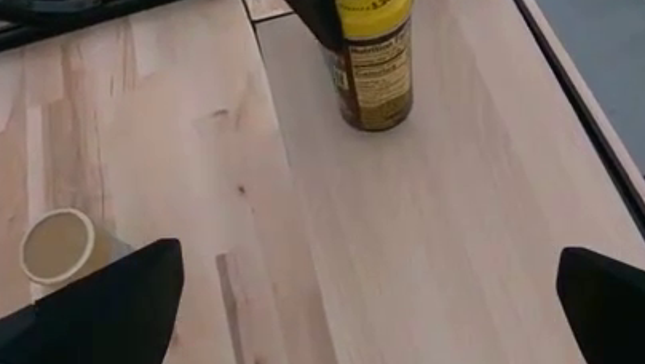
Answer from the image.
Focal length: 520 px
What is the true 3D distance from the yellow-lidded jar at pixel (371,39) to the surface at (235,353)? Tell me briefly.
Approximately 30.8cm.
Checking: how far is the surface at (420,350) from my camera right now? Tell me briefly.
I'd say 29.5cm.
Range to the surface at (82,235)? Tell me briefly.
About 38.6cm from the camera.
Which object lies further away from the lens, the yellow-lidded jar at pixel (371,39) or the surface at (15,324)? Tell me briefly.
The yellow-lidded jar at pixel (371,39), I'd say.
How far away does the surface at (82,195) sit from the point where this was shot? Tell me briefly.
Close to 52.7cm.
